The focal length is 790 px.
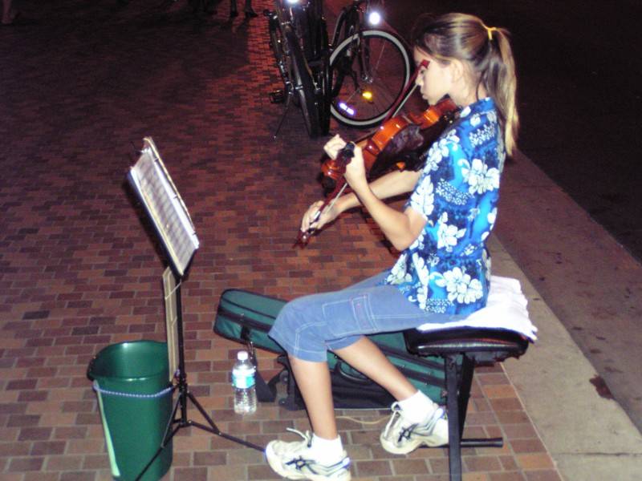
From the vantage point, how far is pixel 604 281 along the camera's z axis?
16.9 feet

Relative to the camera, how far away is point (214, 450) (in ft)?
11.4

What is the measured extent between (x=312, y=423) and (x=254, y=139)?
4179 millimetres

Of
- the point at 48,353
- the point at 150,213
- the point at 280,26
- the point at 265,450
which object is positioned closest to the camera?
the point at 150,213

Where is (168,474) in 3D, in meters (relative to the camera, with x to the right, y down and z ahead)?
(-0.64, 0.99, 3.34)

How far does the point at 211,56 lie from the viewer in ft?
31.8

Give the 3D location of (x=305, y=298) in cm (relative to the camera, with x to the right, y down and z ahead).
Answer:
(-6, 23, 317)

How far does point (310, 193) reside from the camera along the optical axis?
19.9 feet

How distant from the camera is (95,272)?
4863mm

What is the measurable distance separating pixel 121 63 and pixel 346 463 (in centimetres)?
718

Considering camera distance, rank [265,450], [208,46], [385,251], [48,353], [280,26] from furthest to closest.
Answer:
[208,46] > [280,26] > [385,251] > [48,353] > [265,450]

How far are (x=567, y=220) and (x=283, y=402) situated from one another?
3.14m

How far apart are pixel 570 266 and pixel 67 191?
12.1 ft

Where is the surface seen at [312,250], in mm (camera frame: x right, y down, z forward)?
(-55, 66, 5172)

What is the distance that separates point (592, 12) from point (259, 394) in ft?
40.3

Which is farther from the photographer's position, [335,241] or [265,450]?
[335,241]

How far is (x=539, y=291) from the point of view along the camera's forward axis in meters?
5.02

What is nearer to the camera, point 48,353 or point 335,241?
point 48,353

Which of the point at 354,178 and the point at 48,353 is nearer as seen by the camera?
the point at 354,178

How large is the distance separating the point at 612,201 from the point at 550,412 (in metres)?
3.13

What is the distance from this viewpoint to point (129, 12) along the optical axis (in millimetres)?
12211

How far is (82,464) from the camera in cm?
337

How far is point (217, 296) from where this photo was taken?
4.64m
